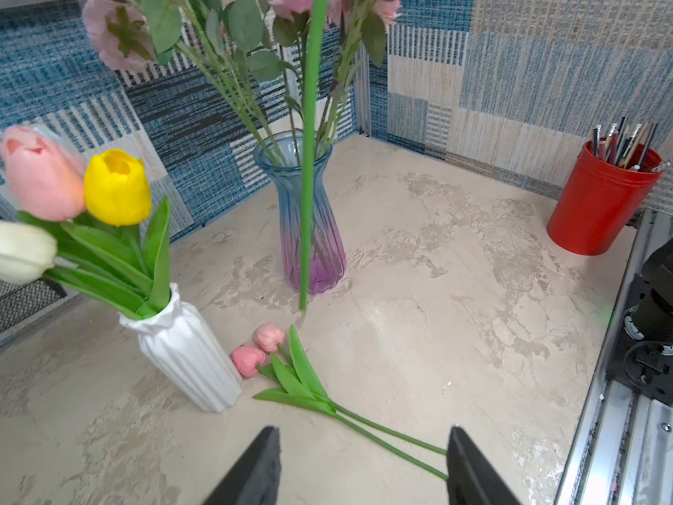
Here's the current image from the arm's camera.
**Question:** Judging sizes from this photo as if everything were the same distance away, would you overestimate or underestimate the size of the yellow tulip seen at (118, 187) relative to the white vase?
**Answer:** Overestimate

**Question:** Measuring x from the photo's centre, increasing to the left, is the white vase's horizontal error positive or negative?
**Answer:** Positive

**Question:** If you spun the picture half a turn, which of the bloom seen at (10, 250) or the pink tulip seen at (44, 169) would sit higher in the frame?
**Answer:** The bloom

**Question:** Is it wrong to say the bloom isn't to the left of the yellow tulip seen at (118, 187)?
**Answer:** Yes

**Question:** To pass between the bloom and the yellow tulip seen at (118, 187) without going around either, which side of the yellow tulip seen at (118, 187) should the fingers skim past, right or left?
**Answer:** Left

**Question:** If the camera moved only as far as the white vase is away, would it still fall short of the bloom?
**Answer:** No

